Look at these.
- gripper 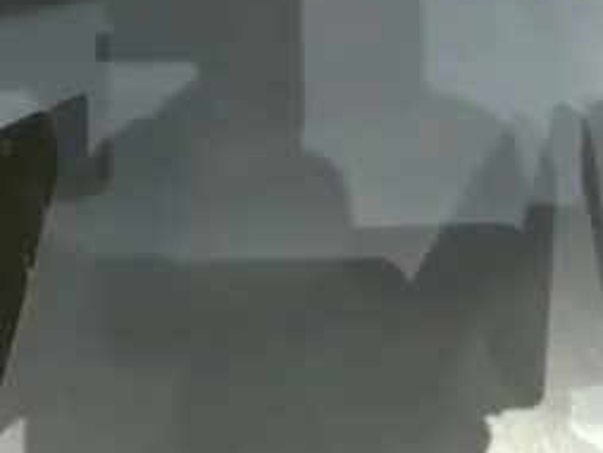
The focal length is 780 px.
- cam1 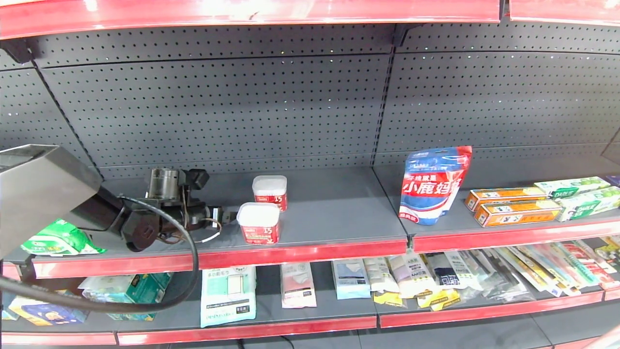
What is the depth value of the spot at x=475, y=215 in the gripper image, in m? 0.148 meters.
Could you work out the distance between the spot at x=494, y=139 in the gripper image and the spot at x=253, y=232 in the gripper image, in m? 0.050 meters.
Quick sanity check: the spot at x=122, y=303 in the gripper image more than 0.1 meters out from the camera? Yes.
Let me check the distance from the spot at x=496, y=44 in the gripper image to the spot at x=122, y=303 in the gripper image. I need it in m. 0.088 meters.
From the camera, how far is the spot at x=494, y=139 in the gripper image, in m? 0.150 meters.
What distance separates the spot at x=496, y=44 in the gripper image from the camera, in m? 0.153 meters.
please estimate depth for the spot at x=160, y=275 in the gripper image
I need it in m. 0.141 meters.
